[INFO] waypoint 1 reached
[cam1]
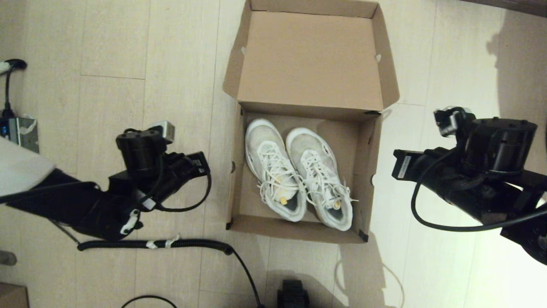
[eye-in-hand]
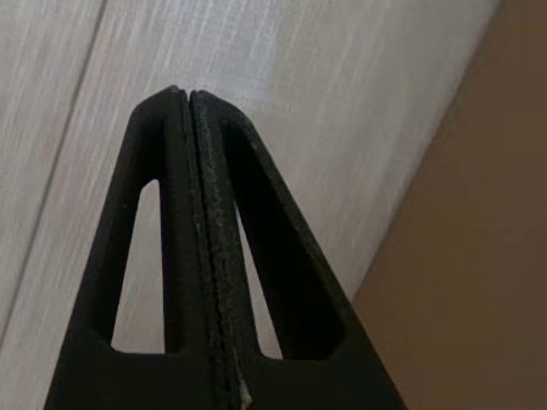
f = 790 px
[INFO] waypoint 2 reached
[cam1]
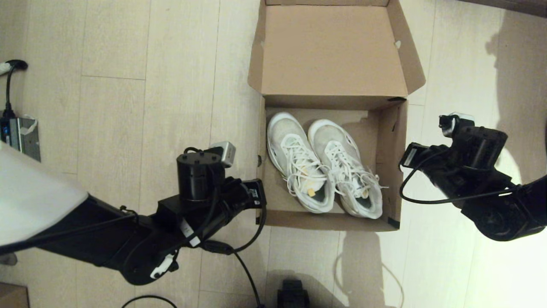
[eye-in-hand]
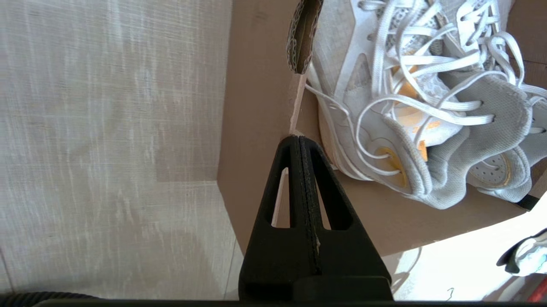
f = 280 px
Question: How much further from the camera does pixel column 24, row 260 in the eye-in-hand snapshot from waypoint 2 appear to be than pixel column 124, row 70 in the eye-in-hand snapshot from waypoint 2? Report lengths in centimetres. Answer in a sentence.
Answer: Along the optical axis, pixel column 24, row 260 in the eye-in-hand snapshot from waypoint 2 lies beyond pixel column 124, row 70 in the eye-in-hand snapshot from waypoint 2 by 3.1 cm.

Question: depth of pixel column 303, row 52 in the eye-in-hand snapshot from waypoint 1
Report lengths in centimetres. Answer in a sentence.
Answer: The z-distance from the camera to pixel column 303, row 52 in the eye-in-hand snapshot from waypoint 1 is 20.3 cm.

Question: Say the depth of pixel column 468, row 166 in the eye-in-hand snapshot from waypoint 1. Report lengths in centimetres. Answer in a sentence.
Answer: By my estimate, pixel column 468, row 166 in the eye-in-hand snapshot from waypoint 1 is 22.4 cm from the camera.

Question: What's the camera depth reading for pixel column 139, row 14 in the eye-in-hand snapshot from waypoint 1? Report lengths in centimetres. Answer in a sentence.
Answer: Along the camera's viewing axis, pixel column 139, row 14 in the eye-in-hand snapshot from waypoint 1 is 18.4 cm out.

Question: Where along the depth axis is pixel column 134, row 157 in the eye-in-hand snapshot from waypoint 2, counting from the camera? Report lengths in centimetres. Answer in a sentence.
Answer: The distance between the camera and pixel column 134, row 157 in the eye-in-hand snapshot from waypoint 2 comes out to 22.1 cm.

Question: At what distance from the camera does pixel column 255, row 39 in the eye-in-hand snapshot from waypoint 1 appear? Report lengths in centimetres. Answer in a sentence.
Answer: The camera is separated from pixel column 255, row 39 in the eye-in-hand snapshot from waypoint 1 by 19.7 cm.

